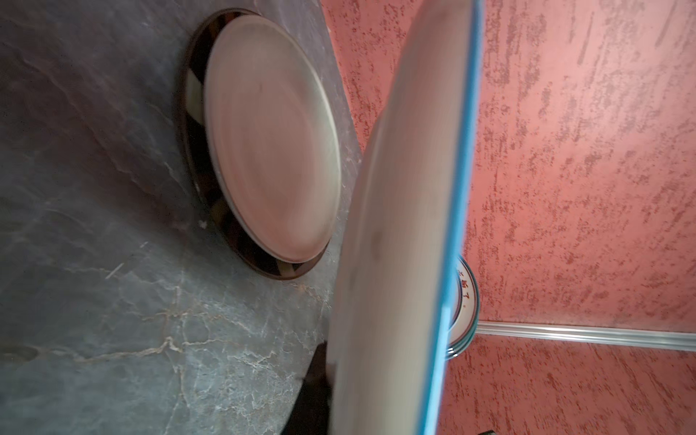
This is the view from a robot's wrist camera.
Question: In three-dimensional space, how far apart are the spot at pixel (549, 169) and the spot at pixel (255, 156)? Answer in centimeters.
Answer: They're about 57.5 centimeters apart.

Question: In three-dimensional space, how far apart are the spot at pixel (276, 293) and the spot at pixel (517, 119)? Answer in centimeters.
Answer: They're about 50.8 centimeters apart.

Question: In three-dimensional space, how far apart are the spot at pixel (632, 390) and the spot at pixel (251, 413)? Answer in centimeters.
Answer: They're about 112.2 centimeters apart.

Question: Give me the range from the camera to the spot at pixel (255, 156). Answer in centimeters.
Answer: Looks like 20.9 centimeters.

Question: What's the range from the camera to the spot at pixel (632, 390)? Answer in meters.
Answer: Close to 0.694 meters.

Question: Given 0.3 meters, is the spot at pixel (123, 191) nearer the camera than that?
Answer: Yes

